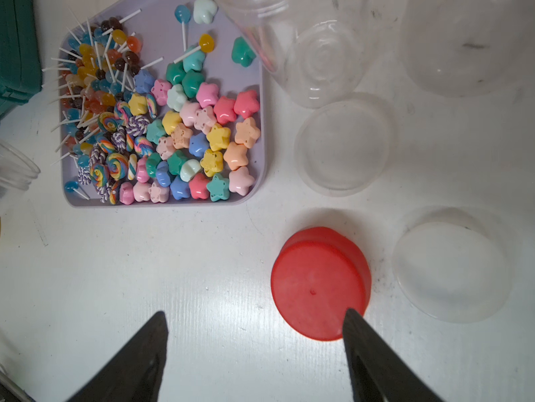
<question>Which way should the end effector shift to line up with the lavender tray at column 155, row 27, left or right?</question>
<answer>Left.</answer>
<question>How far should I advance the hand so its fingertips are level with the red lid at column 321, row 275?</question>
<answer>5.1cm.</answer>
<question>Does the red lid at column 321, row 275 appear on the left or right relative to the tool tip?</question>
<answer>Right.</answer>
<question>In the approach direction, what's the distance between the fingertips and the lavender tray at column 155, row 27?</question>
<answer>23.9cm.</answer>
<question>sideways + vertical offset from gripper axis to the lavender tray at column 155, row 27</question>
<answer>10.7cm left; 13.3cm up.</answer>
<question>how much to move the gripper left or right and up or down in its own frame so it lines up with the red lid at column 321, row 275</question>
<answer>4.7cm right; 2.4cm down.</answer>
